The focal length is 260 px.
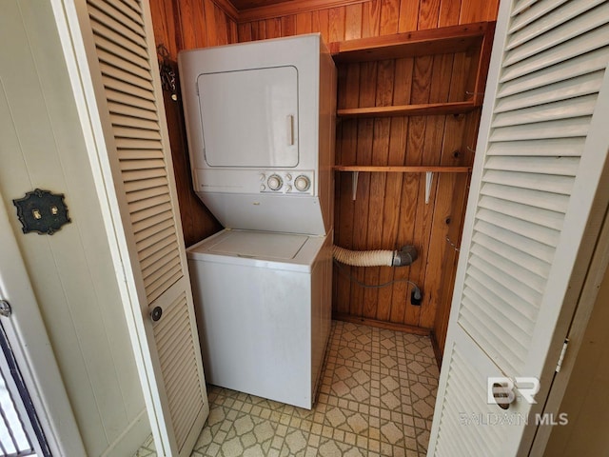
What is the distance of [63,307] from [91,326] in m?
0.17

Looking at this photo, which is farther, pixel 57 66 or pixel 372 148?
pixel 372 148

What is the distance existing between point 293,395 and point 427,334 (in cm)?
139

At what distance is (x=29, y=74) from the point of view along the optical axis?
2.96 ft

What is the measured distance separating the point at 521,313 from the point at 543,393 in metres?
0.18

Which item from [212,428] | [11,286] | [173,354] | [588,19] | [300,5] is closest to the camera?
[588,19]

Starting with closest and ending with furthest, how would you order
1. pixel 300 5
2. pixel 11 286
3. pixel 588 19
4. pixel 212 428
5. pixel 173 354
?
pixel 588 19 < pixel 11 286 < pixel 173 354 < pixel 212 428 < pixel 300 5

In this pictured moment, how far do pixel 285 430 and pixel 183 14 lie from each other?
253 cm

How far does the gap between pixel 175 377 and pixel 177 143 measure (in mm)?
1293

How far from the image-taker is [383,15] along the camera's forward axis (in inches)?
70.2

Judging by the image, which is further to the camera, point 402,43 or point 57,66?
point 402,43

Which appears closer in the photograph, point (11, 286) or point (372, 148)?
point (11, 286)

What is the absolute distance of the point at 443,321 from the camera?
201cm

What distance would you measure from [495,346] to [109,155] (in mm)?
1368

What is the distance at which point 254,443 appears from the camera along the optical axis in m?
1.48

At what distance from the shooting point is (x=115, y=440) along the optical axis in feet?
4.28

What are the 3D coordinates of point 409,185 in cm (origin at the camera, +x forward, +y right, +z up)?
(207, 84, 35)

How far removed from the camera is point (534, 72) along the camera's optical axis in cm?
64

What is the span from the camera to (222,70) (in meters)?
1.38

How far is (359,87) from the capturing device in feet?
6.48

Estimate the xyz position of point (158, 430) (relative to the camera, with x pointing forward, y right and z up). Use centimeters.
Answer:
(119, -67, -93)

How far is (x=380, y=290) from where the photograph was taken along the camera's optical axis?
2385 millimetres

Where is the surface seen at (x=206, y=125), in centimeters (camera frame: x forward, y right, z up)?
(148, -57, 59)
